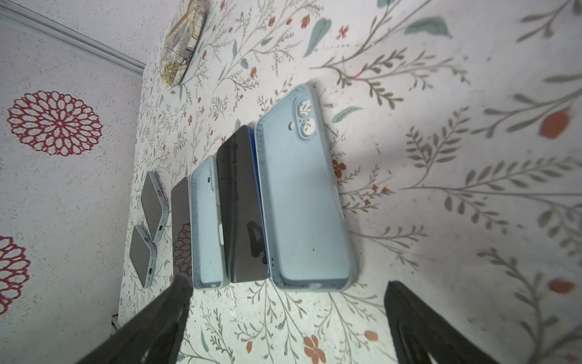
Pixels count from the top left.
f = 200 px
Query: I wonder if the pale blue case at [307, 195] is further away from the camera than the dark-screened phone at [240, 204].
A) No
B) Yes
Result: A
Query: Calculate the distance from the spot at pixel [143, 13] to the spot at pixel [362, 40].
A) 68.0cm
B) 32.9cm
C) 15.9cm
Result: A
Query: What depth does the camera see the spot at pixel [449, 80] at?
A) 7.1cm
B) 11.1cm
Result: B
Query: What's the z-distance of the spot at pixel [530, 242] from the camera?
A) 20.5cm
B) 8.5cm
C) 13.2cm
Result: B
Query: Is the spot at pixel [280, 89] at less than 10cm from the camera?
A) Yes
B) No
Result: B
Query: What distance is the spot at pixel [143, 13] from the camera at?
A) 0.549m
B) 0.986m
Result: A
